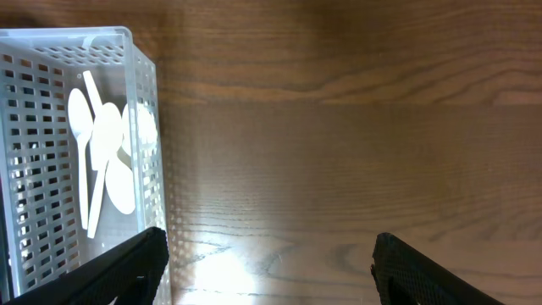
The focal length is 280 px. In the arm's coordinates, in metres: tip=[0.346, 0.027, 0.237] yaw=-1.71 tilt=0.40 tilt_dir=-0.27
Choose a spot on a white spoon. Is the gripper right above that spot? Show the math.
White spoon: pixel (80, 115)
Going straight down, the gripper lands at: (258, 172)
Offset right in the picture ≈ -0.206 m
Offset up in the picture ≈ 0.068 m
Picture right, in the arm's axes = (cos(yaw), sin(yaw)) = (cos(-1.71), sin(-1.71)) = (-0.139, -0.990)
Picture up, in the arm's axes = (-sin(yaw), cos(yaw)) = (0.990, -0.139)
Move = offset right * picture right + offset up * picture up = -0.206 * (-0.139, -0.990) + 0.068 * (0.990, -0.139) = (0.096, 0.194) m
Target = tip + move = (0.346, 0.027) + (0.096, 0.194) = (0.442, 0.221) m
Distance to move = sqrt(0.096^2 + 0.194^2) = 0.216 m
Lined up (within 0.02 m)? 0.216 >= 0.02, so no
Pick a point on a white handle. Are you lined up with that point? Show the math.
White handle: pixel (98, 186)
Going straight down, the gripper lands at: (258, 172)
Offset right in the picture ≈ -0.192 m
Offset up in the picture ≈ -0.016 m
Picture right, in the arm's axes = (cos(yaw), sin(yaw)) = (cos(-1.71), sin(-1.71)) = (-0.139, -0.990)
Picture up, in the arm's axes = (-sin(yaw), cos(yaw)) = (0.990, -0.139)
Move = offset right * picture right + offset up * picture up = -0.192 * (-0.139, -0.990) + (-0.016) * (0.990, -0.139) = (0.011, 0.192) m
Target = tip + move = (0.346, 0.027) + (0.011, 0.192) = (0.357, 0.219) m
Distance to move = sqrt(0.011^2 + 0.192^2) = 0.192 m
Lined up (within 0.02 m)? 0.192 >= 0.02, so no
